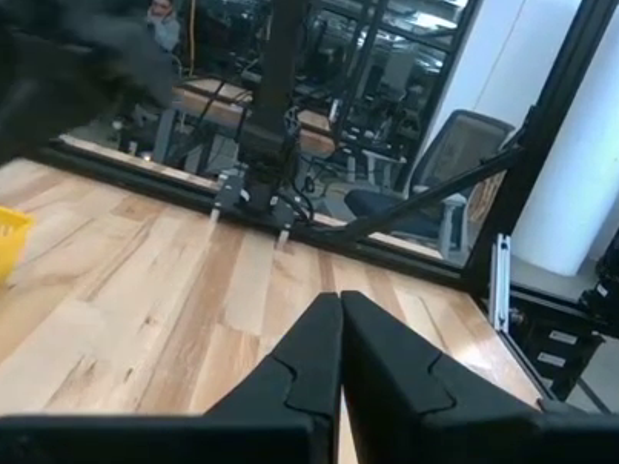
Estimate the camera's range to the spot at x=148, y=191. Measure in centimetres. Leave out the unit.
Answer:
74
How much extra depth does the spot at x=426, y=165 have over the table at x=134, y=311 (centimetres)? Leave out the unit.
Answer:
224
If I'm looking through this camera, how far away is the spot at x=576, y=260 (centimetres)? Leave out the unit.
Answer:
369
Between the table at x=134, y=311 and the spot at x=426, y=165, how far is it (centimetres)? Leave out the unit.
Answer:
241
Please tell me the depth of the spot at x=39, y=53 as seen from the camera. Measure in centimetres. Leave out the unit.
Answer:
27
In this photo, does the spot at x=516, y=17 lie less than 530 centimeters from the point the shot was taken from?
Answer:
yes
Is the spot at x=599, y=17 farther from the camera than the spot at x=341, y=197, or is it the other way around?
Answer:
spot at x=341, y=197
